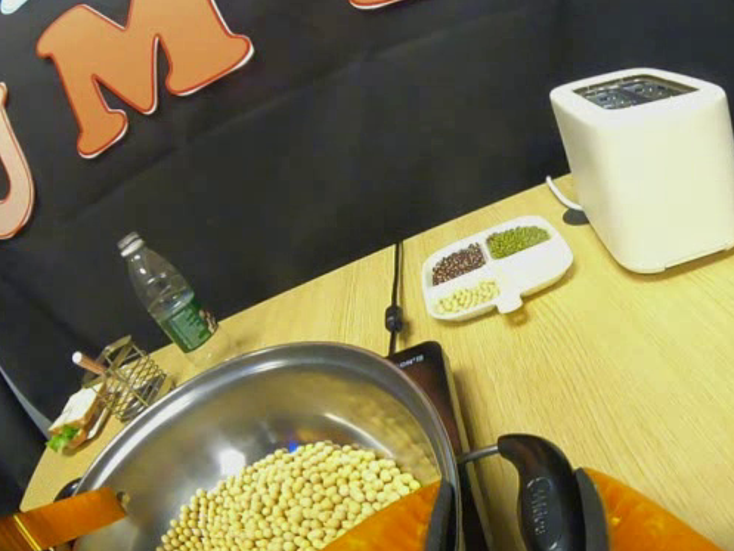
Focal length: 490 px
What is the depth value of the surface at [262, 228]?

0.749 meters

The surface at [513, 101] nearer to the lens than the steel pot located at [208, 433]? Answer yes or no.

No

Distance of the surface at [684, 309] from the lens?

0.292 meters

How far does the white toaster located at [652, 172] lie from the point of view of this shot?

0.282 meters

